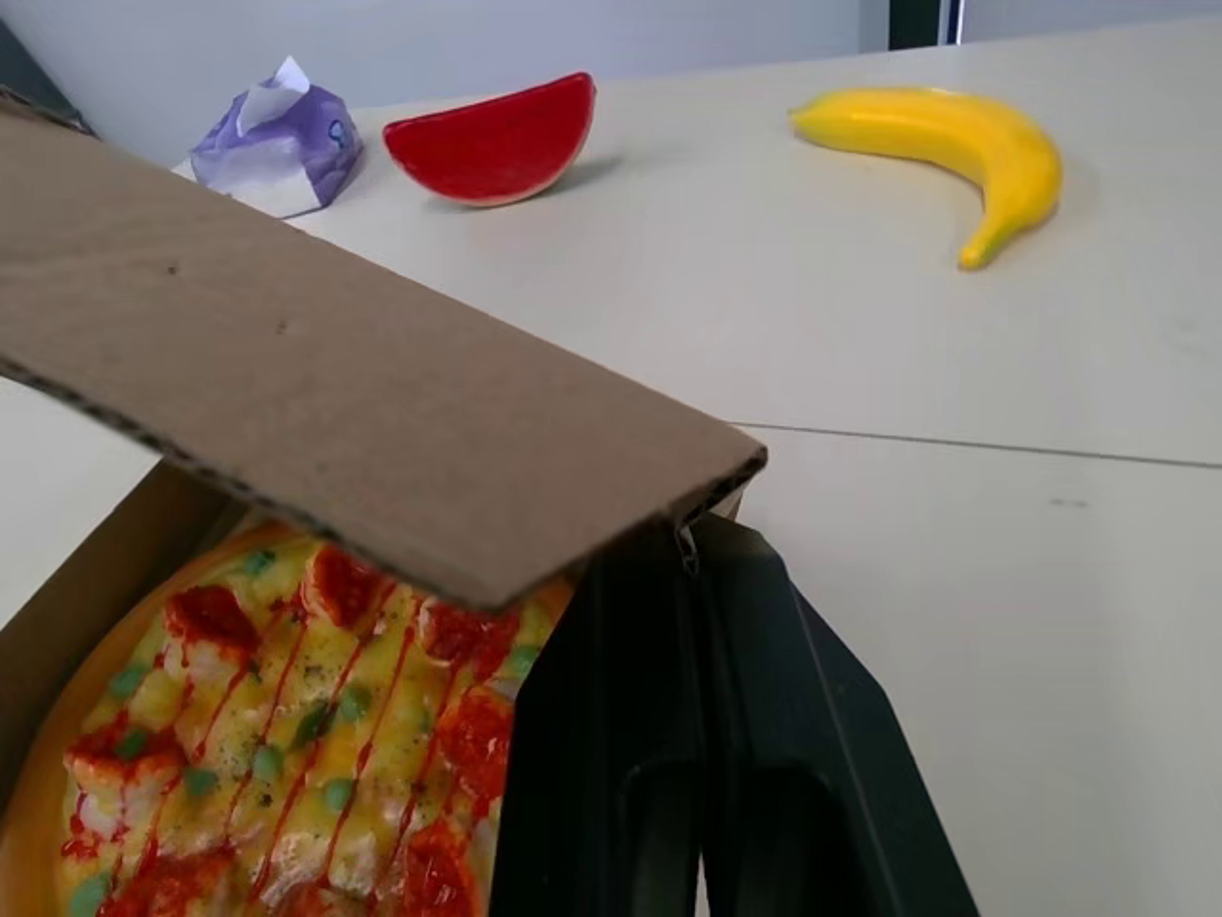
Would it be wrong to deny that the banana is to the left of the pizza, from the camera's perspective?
no
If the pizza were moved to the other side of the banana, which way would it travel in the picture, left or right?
right
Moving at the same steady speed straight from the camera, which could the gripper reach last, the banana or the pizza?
the banana
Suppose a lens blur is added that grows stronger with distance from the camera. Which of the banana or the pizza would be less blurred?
the pizza
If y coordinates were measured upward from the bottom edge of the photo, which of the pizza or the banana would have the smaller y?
the pizza
